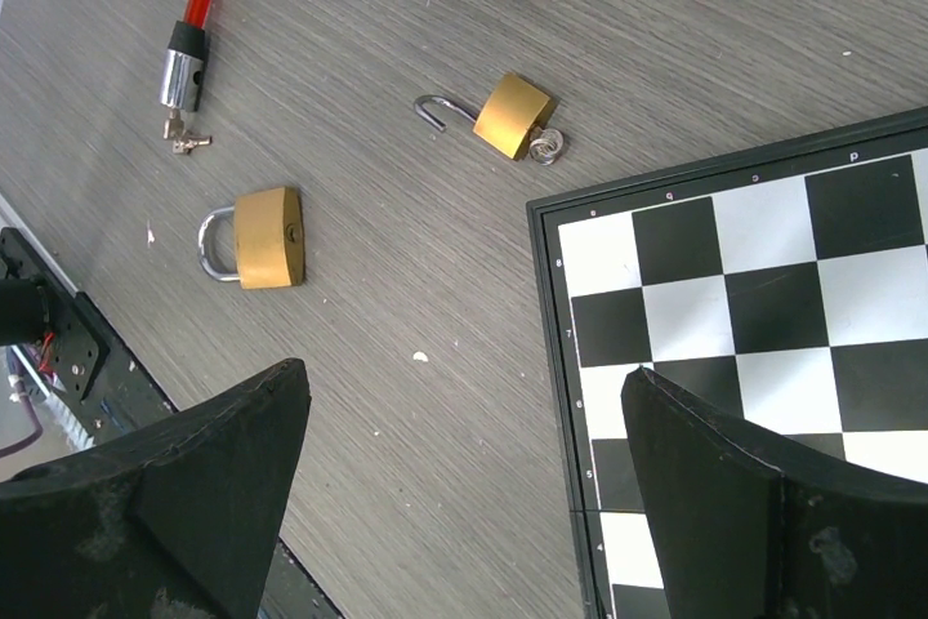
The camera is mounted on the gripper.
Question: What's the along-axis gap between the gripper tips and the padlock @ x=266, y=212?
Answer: About 20.6 centimeters.

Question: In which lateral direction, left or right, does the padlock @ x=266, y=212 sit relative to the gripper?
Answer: Left for the padlock @ x=266, y=212.

